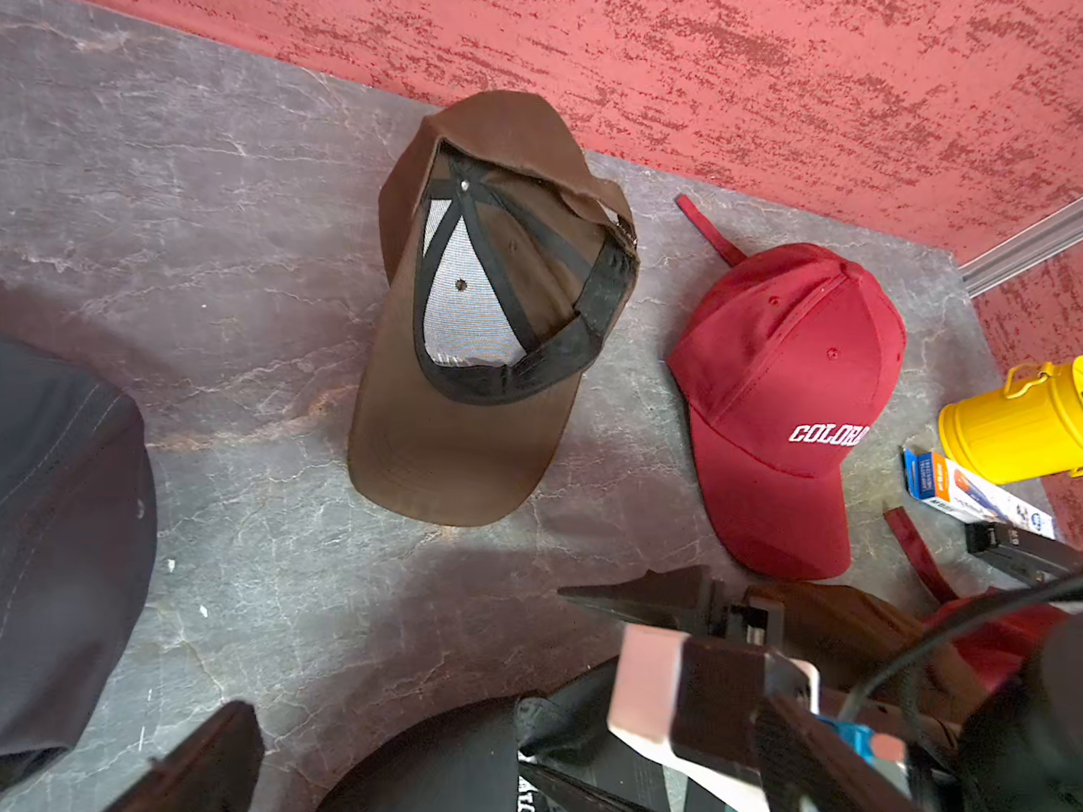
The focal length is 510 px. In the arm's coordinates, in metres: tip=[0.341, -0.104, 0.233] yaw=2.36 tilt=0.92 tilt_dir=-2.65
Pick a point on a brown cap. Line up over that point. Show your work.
Brown cap: at (510, 257)
Spot straight below the gripper: (370, 681)
Error right in the image ≈ 0.075 m
Error up in the image ≈ 0.278 m
Image right, in the arm's axes = (cos(yaw), sin(yaw)) = (cos(2.36), sin(2.36)) = (-0.710, 0.704)
Image up, in the arm's axes = (-sin(yaw), cos(yaw)) = (-0.704, -0.710)
Move = error right × image right + error up × image up = 0.075 × (-0.710, 0.704) + 0.278 × (-0.704, -0.710) = (-0.249, -0.145) m
Target = tip + move = (0.341, -0.104) + (-0.249, -0.145) = (0.092, -0.249) m
Length of the move = √((-0.249)² + (-0.145)²) = 0.288 m
Lined up before the move (within 0.02 m)? 0.288 ≥ 0.02, so no
